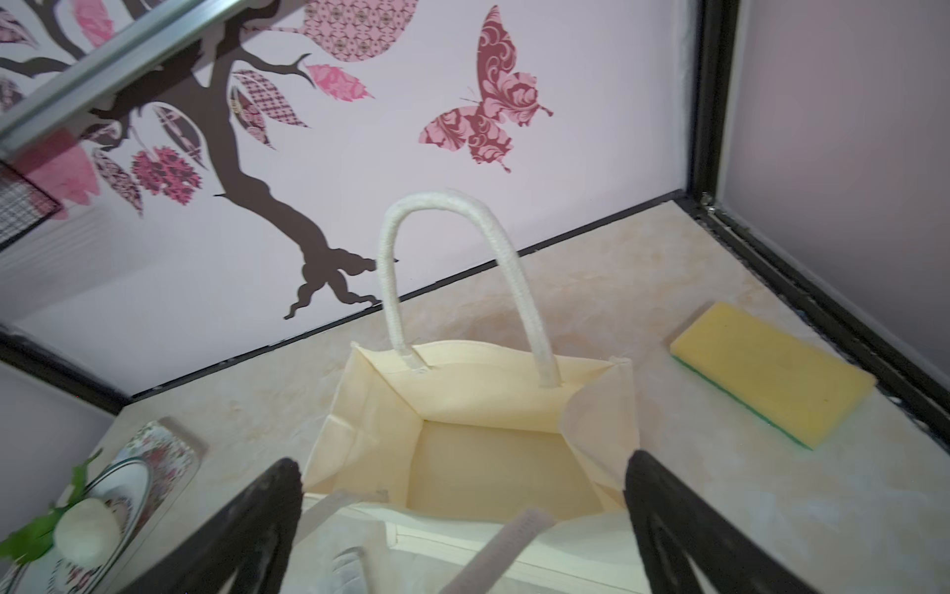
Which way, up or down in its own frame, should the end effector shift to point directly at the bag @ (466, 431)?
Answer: Down
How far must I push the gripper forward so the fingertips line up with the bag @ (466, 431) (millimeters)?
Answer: About 200 millimeters
